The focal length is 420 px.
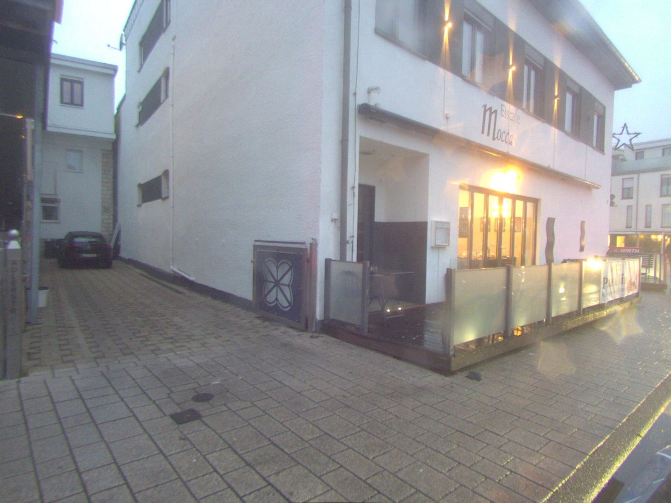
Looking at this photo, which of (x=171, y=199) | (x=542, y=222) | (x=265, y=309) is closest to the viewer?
(x=265, y=309)

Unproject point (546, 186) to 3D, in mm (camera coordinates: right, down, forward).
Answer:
(5849, -1746, 11514)

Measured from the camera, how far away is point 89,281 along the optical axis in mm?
12372

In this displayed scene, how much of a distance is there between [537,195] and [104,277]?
1355cm

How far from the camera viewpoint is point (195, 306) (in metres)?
8.46

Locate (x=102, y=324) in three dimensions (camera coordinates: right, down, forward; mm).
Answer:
(-3647, 1094, 6548)

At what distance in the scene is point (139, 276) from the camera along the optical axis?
14.4m

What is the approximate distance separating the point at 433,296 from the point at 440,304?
0.23 metres

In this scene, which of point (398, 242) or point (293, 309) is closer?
point (293, 309)

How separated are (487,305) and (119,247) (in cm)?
2141

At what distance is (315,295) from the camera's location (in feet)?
19.9

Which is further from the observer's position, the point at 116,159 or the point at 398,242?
the point at 116,159

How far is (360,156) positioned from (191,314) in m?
4.27

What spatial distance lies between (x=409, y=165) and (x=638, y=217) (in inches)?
1976

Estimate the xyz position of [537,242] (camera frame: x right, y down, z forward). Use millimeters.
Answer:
(5600, -246, 11523)

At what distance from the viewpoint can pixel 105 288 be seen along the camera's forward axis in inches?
427

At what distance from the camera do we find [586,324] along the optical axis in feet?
24.3

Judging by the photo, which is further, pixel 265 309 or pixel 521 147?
pixel 521 147

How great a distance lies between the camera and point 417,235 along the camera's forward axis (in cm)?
807

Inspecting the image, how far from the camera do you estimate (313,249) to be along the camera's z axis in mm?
6045

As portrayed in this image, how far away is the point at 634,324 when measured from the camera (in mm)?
7608

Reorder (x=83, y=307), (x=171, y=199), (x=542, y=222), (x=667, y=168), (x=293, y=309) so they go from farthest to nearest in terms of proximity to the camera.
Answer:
(x=667, y=168), (x=171, y=199), (x=542, y=222), (x=83, y=307), (x=293, y=309)

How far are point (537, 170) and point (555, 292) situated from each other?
5919 millimetres
